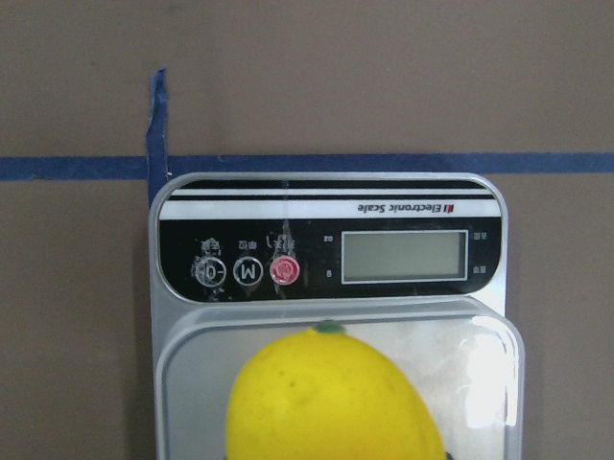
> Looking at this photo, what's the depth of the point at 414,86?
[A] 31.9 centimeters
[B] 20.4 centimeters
[B]
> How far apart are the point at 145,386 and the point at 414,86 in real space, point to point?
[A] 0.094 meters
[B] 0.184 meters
[B]
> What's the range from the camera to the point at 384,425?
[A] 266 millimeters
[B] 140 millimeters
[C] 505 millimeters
[B]
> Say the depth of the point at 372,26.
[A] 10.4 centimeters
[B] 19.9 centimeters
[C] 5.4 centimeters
[B]
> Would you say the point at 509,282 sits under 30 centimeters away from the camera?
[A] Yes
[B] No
[A]
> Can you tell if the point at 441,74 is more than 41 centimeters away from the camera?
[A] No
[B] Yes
[A]
